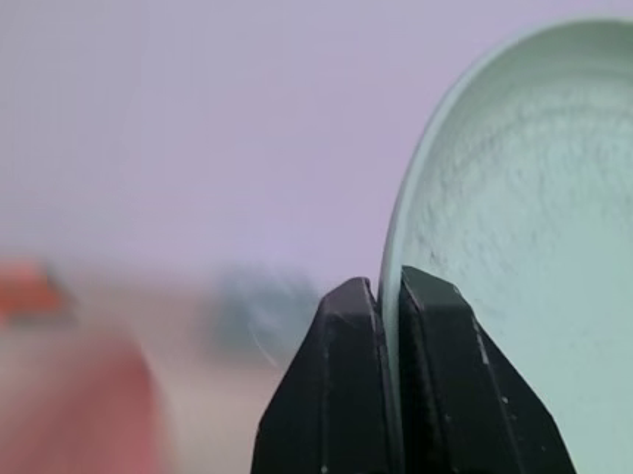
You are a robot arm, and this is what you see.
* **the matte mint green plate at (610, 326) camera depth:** 13.3cm.
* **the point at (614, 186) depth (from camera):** 14.6cm.
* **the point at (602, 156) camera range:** 14.6cm.
